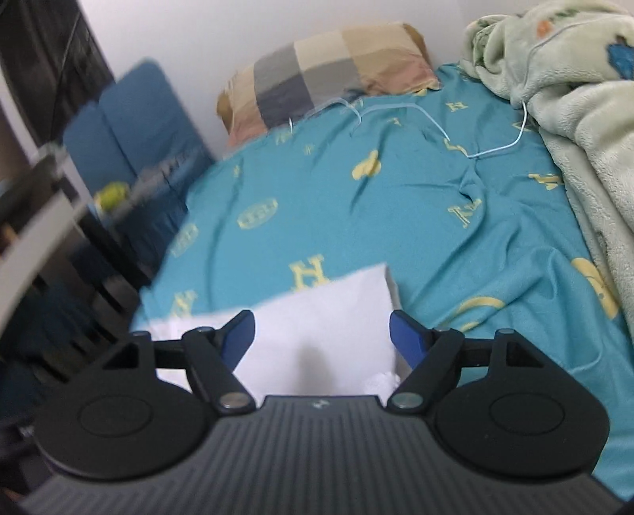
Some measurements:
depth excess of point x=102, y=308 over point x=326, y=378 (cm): 109.3
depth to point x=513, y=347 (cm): 7.3
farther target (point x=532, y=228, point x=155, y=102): point x=155, y=102
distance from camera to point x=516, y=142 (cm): 37.2
